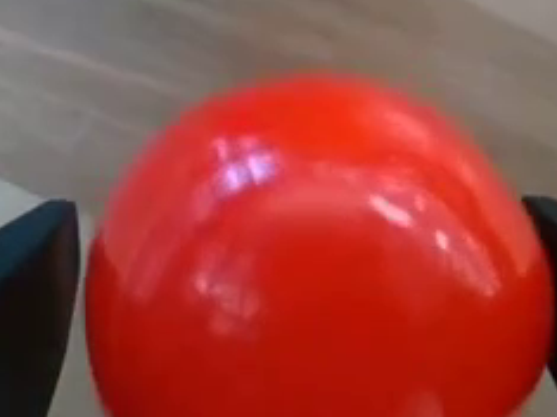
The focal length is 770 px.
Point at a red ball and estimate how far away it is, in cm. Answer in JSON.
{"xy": [321, 306], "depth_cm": 7.7}
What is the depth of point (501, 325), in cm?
7.9
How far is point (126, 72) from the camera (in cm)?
11.9
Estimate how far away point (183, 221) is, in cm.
8.1
